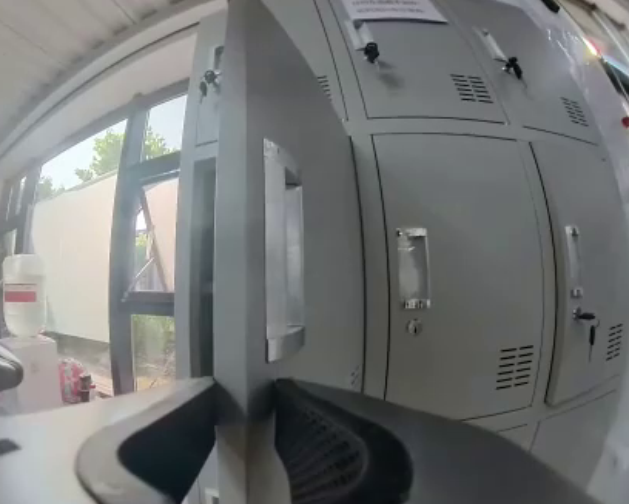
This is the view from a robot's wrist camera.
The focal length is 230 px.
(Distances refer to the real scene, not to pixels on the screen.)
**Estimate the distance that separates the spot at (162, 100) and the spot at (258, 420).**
The straight-line distance between the spot at (162, 100) and the spot at (258, 420) is 75.7 in.

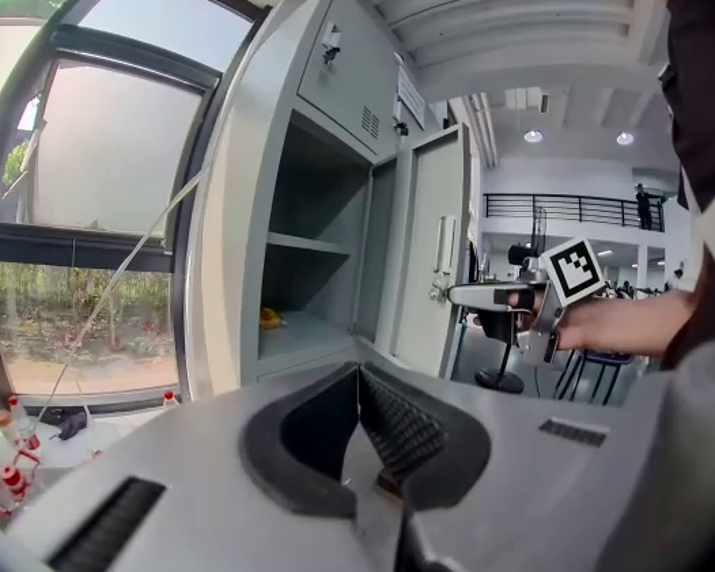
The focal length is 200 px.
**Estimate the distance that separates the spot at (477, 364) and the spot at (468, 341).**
The straight-line distance between the spot at (477, 364) and the spot at (468, 341) is 24.8 in.

